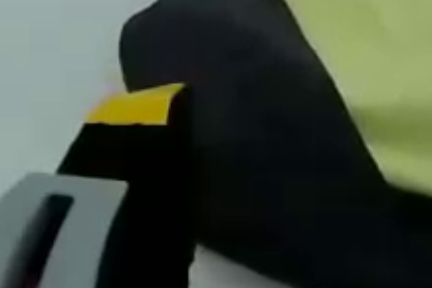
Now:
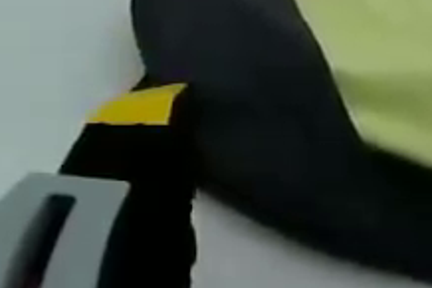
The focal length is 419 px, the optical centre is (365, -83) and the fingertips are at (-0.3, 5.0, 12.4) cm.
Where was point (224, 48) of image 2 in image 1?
[226, 90]
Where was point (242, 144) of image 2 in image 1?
[254, 198]
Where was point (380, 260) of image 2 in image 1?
out of view
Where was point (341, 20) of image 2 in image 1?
[350, 41]
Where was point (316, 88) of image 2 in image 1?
[329, 123]
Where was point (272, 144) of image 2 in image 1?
[287, 195]
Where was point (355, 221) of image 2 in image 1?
[384, 271]
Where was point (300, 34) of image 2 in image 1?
[306, 61]
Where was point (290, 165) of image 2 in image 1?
[309, 217]
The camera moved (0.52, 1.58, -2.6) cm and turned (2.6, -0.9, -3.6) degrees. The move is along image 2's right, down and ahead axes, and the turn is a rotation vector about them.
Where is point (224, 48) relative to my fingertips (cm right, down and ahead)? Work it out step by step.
Match in image 1: (226, 90)
Lens distortion: too large to triangulate
Depth ≈ 18.6 cm
Right of the camera ≈ -6.8 cm
Down from the camera ≈ 6.3 cm
Offset = (right, down, depth) - fingertips = (-6.8, 6.3, 18.6) - (-0.3, 5.0, 12.4) = (-6.5, 1.3, 6.2) cm
Between the fingers? no
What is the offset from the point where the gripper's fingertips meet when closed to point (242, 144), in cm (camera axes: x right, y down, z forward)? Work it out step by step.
Match in image 1: (254, 198)
Lens distortion: too large to triangulate
Depth ≈ 14.8 cm
Right of the camera ≈ -5.0 cm
Down from the camera ≈ 9.3 cm
Offset = (right, down, depth) - fingertips = (-5.0, 9.3, 14.8) - (-0.3, 5.0, 12.4) = (-4.7, 4.3, 2.4) cm
Between the fingers? no
